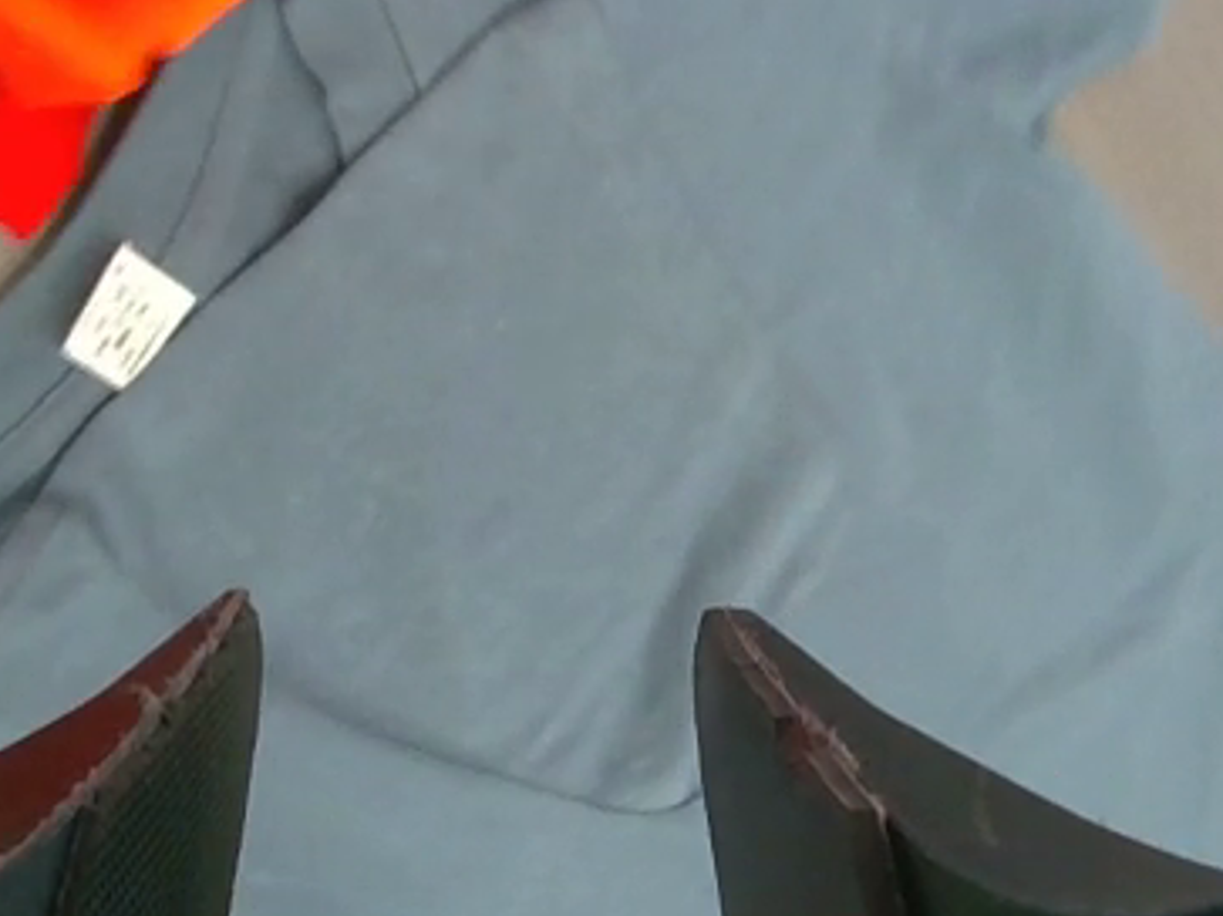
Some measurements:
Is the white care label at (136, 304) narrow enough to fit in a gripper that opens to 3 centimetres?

Yes

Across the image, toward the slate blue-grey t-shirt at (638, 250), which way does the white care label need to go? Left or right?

right

